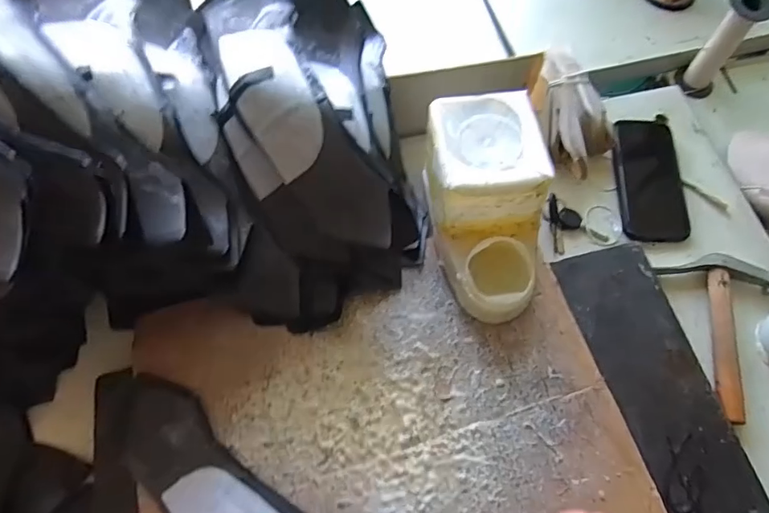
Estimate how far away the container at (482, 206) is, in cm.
50.1
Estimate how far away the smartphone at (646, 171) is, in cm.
62.3
